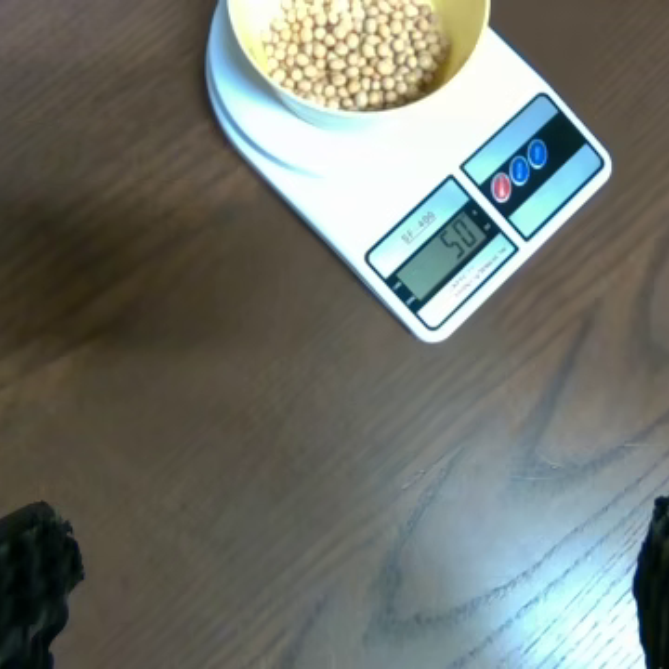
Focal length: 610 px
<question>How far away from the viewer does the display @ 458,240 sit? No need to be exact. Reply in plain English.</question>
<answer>33 centimeters, roughly.</answer>
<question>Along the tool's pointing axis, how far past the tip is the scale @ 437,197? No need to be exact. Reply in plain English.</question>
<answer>Looks like 26 centimeters.</answer>
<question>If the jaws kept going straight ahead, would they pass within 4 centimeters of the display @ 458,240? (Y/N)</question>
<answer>N.</answer>
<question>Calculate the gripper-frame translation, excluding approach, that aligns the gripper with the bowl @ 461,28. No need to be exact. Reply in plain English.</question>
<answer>Slide 5 centimeters to the right and 8 centimeters up.</answer>
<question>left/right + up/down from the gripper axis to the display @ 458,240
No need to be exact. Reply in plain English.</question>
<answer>To line the gripper up with the display @ 458,240 in its own frame, it should move 5 centimeters to the right and 3 centimeters down.</answer>
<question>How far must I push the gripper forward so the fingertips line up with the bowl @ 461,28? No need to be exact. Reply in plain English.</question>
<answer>26 centimeters from the fingertips.</answer>
